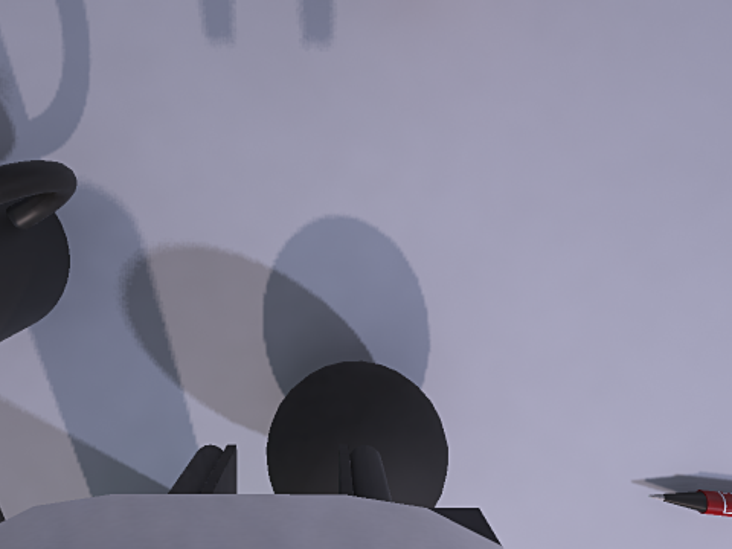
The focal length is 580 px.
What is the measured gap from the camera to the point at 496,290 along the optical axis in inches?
9.40

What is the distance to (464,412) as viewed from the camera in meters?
0.250

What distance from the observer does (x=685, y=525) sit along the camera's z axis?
0.860 ft

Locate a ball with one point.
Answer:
(357, 420)

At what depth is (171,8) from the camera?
0.214 metres

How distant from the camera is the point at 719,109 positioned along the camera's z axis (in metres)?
0.226

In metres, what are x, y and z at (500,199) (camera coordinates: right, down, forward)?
(0.052, -0.029, 0.231)

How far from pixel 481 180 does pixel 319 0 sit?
0.091 metres

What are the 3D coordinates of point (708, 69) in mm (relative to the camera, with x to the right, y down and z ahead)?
(125, -75, 223)

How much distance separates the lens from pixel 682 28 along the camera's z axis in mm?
220

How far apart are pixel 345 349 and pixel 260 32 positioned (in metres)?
0.129

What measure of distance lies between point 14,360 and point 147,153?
0.359 ft

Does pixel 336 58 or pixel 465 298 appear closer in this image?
pixel 336 58

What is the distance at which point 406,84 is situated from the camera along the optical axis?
22.1cm

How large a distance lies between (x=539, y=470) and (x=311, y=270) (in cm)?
13.0

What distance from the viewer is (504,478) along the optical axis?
256 millimetres
